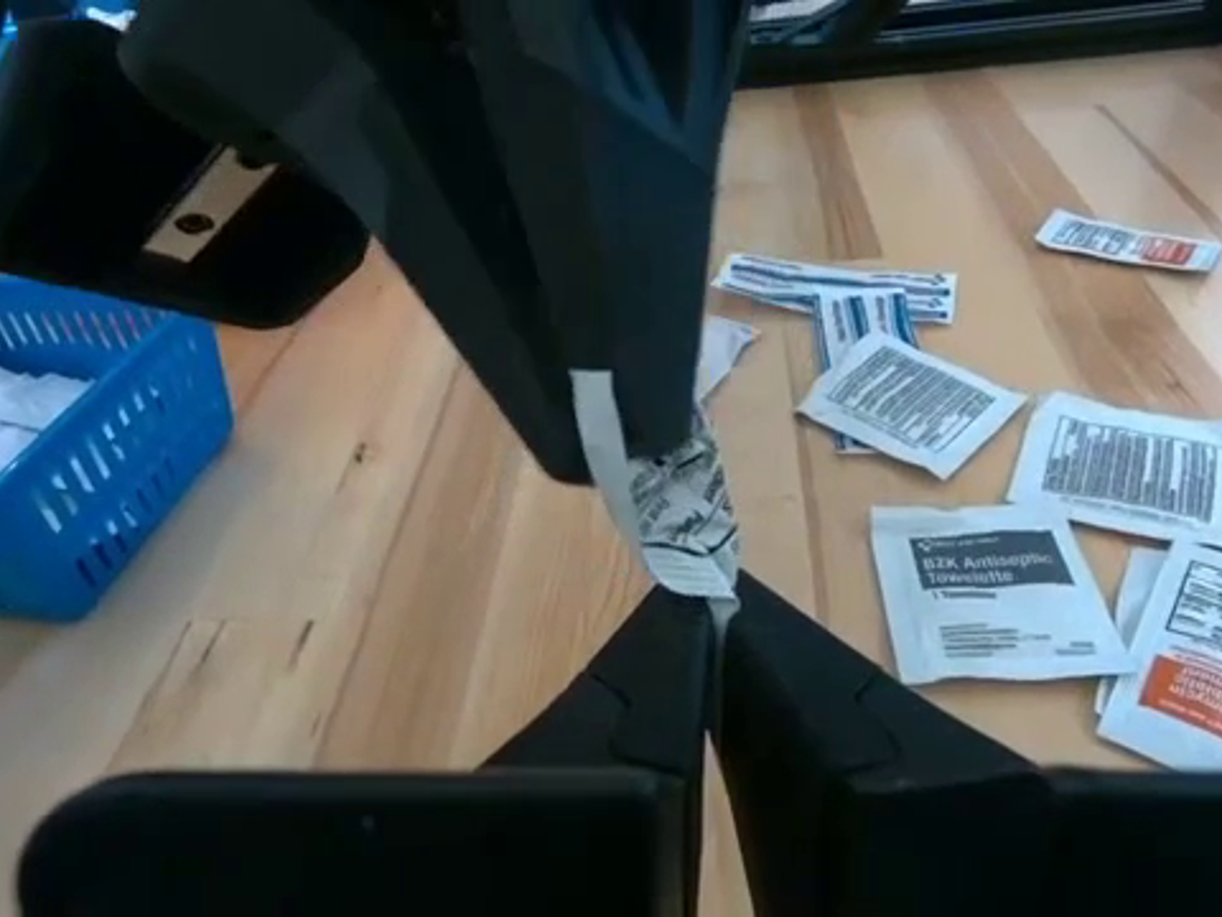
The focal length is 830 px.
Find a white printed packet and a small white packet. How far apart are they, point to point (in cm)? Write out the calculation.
White printed packet: at (1141, 472), depth ~ 23.3 cm
Small white packet: at (994, 602), depth ~ 20.8 cm
Difference in the image plane ~ 6.3 cm
Depth difference = 23.3 - 20.8 = 2.5 cm
Total distance = sqrt(difference in the image plane**2 + depth difference**2) = sqrt(6.3**2 + 2.5**2) = 6.8 cm
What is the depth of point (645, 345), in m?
0.091
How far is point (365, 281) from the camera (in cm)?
38.4
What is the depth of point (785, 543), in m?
0.234
